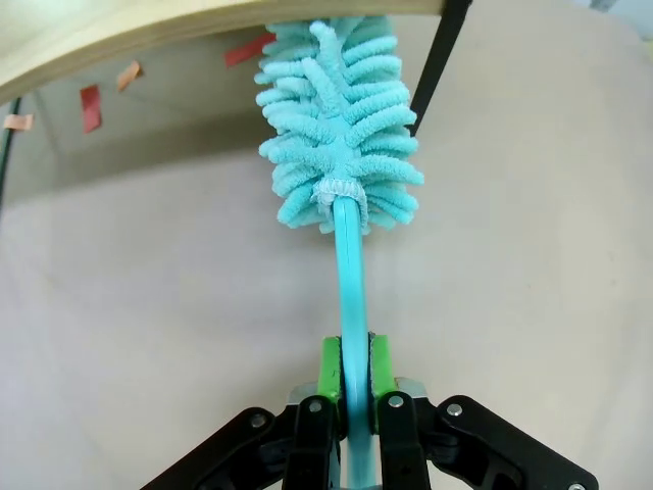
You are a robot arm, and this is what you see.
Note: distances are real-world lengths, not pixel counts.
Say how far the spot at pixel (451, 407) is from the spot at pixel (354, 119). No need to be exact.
approx 11 cm
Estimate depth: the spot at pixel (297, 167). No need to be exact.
That's 14 cm.
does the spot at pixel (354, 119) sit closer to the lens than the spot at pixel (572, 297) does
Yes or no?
yes
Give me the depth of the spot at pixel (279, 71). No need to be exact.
Looks like 14 cm.
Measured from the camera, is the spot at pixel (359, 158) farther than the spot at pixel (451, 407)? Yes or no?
yes
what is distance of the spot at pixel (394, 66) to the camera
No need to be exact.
I'd say 14 cm.
